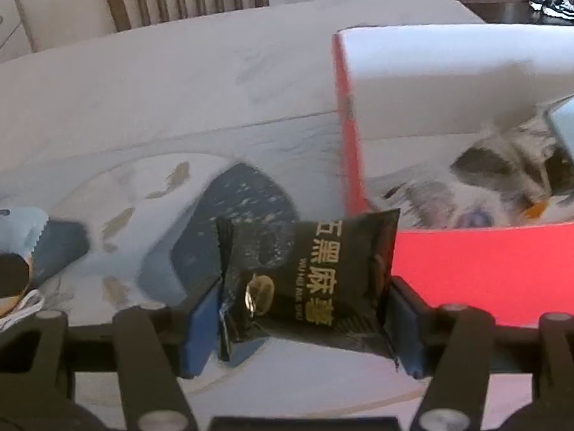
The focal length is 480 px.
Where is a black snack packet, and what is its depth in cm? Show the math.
Position in the image: (300, 281)
Opposite edges: (307, 221), (309, 342)
Apparent size = sqrt((309 - 307)^2 + (342 - 221)^2) = 121 px
Physical size: about 3.5 cm
Distance = focal length * physical size / apparent size = 480 * 3.5 / 121 = 13.9 cm
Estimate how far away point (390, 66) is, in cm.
38.5
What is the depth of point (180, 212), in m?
0.39
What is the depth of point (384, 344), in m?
0.12
